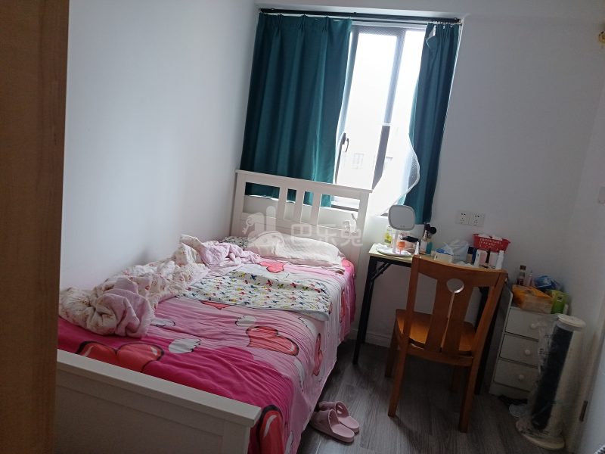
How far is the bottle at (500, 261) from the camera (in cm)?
253.1
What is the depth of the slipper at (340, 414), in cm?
211.9
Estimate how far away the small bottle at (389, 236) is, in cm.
290.2
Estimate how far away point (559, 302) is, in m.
2.462
